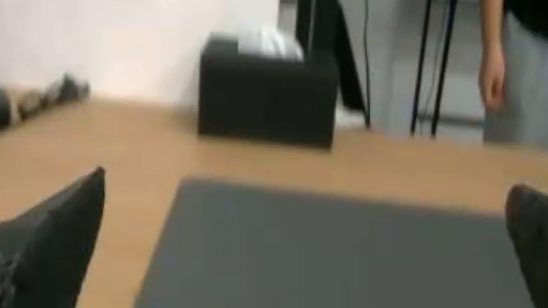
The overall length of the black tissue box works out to 0.196 m.
